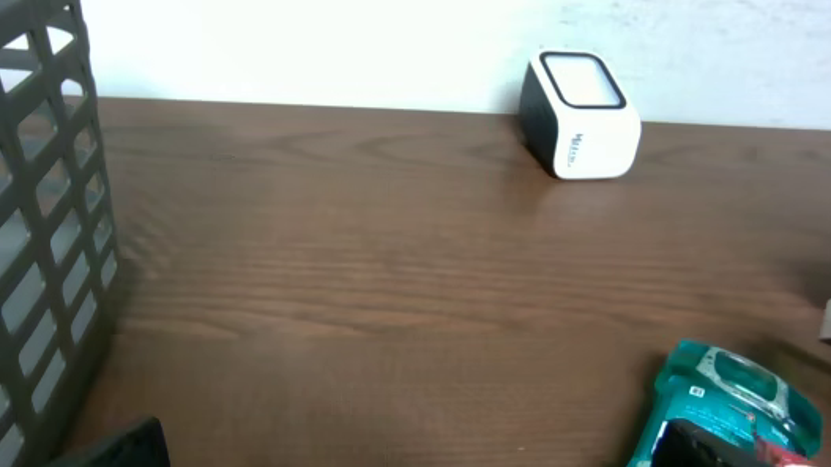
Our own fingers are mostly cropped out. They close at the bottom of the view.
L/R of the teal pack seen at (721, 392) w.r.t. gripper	Right.
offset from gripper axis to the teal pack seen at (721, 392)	Right by 6.1 in, down by 3.7 in.
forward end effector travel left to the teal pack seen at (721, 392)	5.0 in.
